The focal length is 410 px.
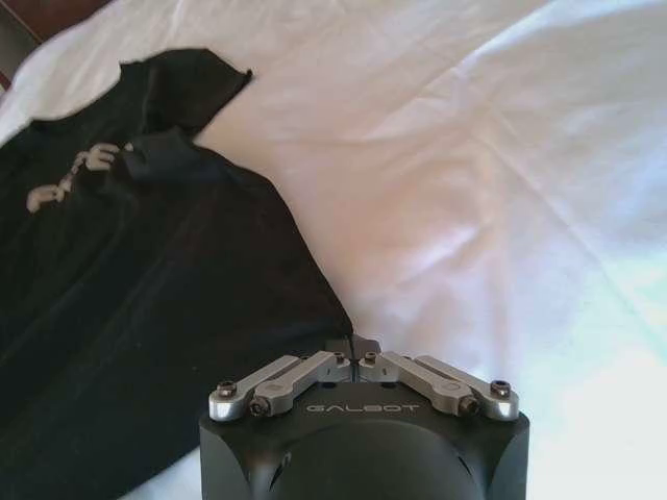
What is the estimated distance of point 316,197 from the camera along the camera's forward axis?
310 millimetres

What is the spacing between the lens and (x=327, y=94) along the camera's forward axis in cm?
37.6

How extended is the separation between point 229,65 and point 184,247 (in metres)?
0.332

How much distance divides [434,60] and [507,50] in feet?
0.183

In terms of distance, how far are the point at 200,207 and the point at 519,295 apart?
25.0 cm

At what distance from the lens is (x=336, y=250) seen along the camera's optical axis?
0.276 m

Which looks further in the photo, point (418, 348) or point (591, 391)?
point (418, 348)

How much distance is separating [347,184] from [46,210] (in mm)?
421

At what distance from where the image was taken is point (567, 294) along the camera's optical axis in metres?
0.202

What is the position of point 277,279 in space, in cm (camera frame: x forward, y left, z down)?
(27.4, 3.4, 1.7)

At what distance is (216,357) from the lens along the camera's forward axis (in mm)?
259

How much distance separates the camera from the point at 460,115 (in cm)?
28.8

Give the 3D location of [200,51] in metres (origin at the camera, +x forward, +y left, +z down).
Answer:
(0.574, 0.181, -0.288)

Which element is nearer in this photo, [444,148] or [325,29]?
[444,148]

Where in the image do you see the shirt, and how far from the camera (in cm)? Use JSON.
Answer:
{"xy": [134, 280], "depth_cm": 32.9}

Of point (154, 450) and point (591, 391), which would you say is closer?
point (591, 391)

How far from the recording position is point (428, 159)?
0.281 meters

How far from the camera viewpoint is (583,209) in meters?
0.216
